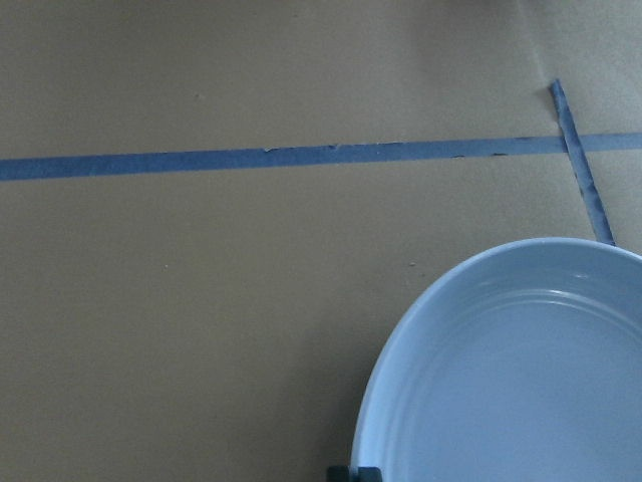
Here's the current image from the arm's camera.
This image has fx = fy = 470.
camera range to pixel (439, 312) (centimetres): 18.8
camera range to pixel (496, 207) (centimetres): 23.1
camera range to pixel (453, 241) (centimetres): 22.1
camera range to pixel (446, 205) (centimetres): 22.6
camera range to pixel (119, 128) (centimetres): 20.7
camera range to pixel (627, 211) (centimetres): 24.5
